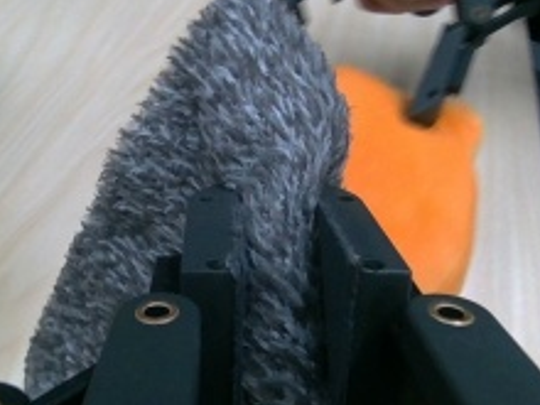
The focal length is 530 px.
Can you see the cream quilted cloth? Nope
What is the depth value of the surface at column 222, row 236, in cm? 8.3 cm
Is there an orange toy in this image? Yep
Which one's nearer, the surface at column 435, row 153 or the surface at column 62, row 175? The surface at column 435, row 153
